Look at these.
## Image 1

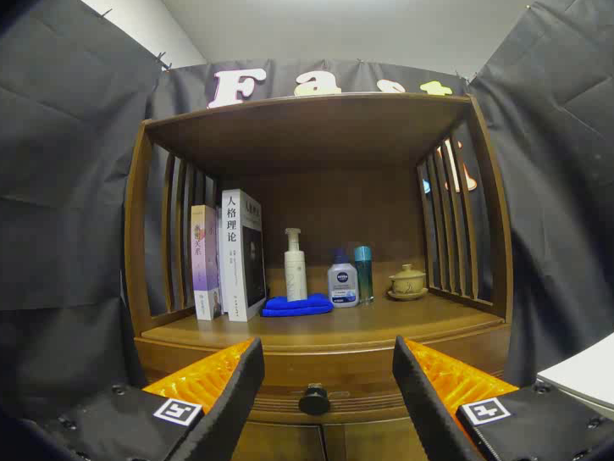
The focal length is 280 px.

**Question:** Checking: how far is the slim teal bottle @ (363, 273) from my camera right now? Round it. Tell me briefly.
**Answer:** The depth is 57cm.

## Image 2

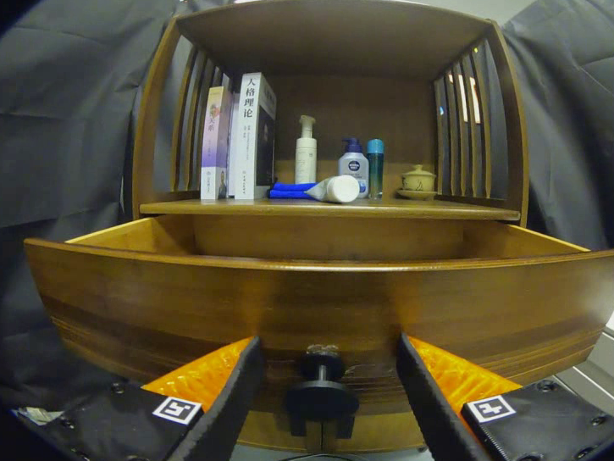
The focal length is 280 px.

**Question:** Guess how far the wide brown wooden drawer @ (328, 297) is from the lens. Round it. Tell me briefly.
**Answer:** 14cm from the camera.

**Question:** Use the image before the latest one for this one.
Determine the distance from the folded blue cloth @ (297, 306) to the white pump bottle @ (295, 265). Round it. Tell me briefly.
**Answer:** Around 11cm, point to point.

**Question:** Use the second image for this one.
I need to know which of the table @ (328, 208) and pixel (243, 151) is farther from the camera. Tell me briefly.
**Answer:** Pixel (243, 151) is deeper.

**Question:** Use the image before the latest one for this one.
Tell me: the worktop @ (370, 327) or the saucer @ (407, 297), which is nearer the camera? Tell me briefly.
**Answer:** the worktop

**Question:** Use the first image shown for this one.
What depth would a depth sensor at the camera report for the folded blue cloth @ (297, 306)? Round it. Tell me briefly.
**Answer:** Roughly 50cm.

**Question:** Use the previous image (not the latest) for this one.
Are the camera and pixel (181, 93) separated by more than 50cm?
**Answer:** yes

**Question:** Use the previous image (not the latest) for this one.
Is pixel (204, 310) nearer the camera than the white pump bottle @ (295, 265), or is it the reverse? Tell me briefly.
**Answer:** Pixel (204, 310), by the look of it.

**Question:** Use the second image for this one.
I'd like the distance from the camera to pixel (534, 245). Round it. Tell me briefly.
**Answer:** Somewhere near 24cm.

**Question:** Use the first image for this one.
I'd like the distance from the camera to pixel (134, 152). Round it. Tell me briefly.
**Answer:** That's 38cm.

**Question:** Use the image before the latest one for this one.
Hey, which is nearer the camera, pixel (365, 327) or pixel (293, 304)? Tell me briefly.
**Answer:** The closer one is pixel (365, 327).

